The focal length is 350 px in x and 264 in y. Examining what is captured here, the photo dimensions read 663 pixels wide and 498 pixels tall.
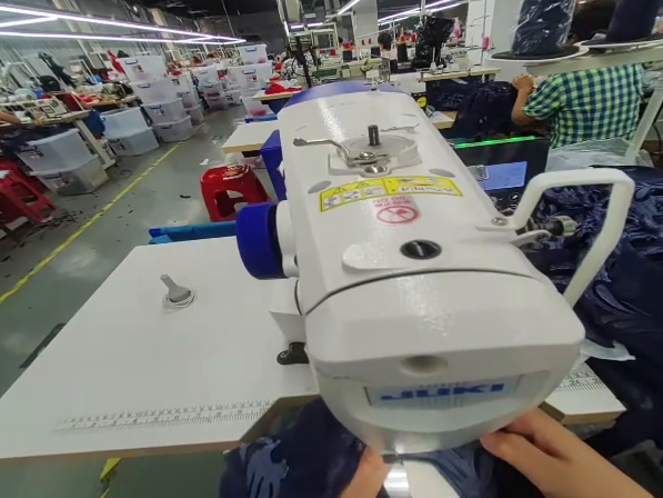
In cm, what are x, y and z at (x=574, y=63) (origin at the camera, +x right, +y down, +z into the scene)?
(33.4, -33.7, 46.4)

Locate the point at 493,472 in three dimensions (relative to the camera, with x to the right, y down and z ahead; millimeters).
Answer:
(111, 201, 242)

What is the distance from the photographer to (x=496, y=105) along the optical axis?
1.61 meters

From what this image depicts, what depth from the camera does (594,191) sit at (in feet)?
1.59

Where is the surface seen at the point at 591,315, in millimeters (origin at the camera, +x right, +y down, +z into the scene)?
(279, 94, 372)

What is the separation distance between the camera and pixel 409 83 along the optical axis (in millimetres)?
2046

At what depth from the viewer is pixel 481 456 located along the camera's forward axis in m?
0.25

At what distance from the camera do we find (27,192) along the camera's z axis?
371.0 centimetres

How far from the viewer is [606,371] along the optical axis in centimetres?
40.3

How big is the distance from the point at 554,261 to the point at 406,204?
1.277 ft

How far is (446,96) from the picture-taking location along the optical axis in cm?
165.4

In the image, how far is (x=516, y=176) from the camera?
396 millimetres

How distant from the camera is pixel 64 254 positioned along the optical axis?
2.64 meters
